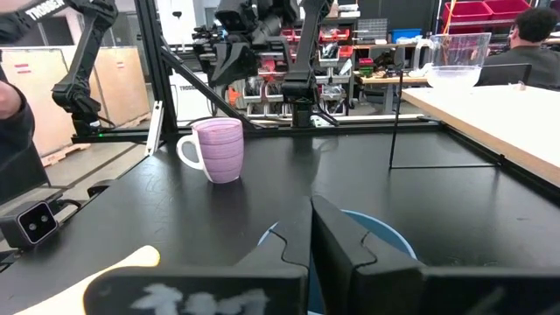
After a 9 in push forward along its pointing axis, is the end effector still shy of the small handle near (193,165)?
Yes.
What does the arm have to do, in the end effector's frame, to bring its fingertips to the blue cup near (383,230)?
2.0 in right, 1.7 in down and 1.9 in forward.
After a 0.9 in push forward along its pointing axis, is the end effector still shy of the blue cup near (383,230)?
Yes.
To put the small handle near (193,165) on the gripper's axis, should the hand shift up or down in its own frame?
Down.
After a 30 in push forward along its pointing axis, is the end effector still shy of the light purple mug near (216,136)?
No.
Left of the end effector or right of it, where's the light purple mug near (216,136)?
left
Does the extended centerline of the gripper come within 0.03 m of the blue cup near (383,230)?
No.
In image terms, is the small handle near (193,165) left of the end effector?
Yes.
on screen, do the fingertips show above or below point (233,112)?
Below.
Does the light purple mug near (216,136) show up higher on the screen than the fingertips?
Yes.
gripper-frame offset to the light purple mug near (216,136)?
4.8 in left, 3.1 in down and 14.3 in forward.
